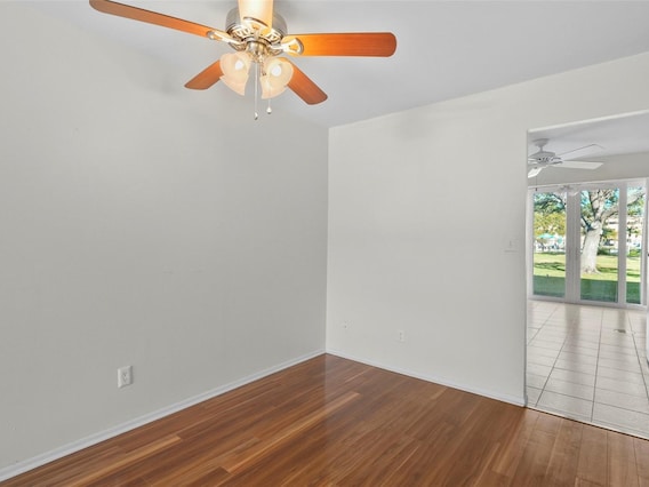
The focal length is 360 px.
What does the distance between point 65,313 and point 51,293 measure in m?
0.15

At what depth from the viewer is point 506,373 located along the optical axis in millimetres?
2894

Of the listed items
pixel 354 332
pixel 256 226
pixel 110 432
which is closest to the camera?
pixel 110 432

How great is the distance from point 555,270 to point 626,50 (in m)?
5.93

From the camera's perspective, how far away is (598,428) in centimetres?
247

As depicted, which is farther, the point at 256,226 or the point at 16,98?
the point at 256,226

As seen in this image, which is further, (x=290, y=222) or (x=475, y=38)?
(x=290, y=222)

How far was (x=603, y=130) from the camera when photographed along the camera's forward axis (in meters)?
4.06

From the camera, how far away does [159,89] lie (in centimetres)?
255

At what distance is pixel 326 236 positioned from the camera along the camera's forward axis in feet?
13.3

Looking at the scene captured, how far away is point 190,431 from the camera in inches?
95.1

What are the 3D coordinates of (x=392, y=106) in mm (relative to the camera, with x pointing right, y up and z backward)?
(640, 1282, -3363)

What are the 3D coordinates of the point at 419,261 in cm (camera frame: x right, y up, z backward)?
(91, -17, -340)

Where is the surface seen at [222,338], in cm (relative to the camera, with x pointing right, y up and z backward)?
(-85, -80, -300)

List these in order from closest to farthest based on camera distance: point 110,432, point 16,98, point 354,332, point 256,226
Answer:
point 16,98 < point 110,432 < point 256,226 < point 354,332

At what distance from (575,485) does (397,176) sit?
103 inches

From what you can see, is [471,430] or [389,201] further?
[389,201]

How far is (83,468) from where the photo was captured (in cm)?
202

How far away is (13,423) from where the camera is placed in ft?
6.43

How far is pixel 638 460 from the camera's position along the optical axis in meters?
2.10

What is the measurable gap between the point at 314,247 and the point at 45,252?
93.8 inches

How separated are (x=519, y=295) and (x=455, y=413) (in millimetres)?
1043

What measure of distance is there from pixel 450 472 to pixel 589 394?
1793mm
